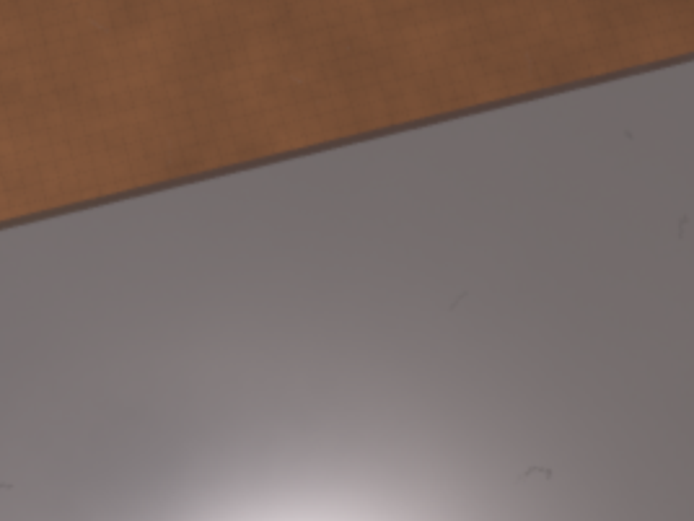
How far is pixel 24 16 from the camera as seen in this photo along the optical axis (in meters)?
0.807

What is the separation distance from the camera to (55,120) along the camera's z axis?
79.2cm

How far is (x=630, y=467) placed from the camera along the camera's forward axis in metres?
0.144

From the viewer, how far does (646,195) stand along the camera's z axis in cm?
15.3

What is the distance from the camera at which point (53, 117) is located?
0.792 metres

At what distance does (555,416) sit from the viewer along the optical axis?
0.144 meters
